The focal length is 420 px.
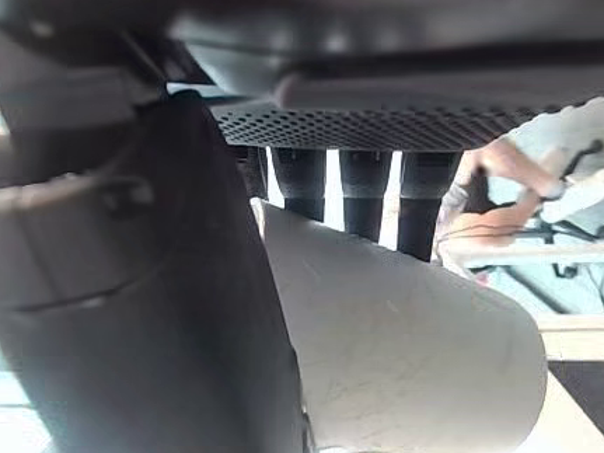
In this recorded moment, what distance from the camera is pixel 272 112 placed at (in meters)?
0.070

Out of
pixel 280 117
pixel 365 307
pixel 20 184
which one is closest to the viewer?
pixel 20 184

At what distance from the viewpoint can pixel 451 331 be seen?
10.7 cm

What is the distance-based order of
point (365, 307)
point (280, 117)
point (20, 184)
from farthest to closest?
point (365, 307)
point (280, 117)
point (20, 184)

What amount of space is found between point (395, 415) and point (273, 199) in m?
0.077

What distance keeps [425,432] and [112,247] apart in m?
0.090

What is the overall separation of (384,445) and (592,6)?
0.094 m

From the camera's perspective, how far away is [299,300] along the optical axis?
94 mm

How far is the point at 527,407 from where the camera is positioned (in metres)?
0.111

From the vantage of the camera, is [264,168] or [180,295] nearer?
[180,295]

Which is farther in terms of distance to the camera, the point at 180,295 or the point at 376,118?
the point at 376,118

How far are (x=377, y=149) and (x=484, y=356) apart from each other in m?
0.063

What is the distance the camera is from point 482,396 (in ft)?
0.349

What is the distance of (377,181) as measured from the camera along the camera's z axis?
127mm

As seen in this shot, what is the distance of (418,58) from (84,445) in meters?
0.063

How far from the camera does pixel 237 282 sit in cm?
5.8

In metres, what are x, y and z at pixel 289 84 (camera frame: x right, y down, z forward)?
(-0.001, -0.017, 0.054)

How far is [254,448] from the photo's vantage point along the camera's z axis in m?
0.062

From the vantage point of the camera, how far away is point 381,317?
101 millimetres

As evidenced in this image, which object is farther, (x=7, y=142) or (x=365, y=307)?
(x=365, y=307)

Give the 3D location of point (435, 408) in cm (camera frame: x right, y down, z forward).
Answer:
(3.4, 4.6, 10.2)

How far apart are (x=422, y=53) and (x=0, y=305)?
54 millimetres

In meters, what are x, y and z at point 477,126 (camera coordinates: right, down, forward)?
(0.030, -0.017, 0.071)
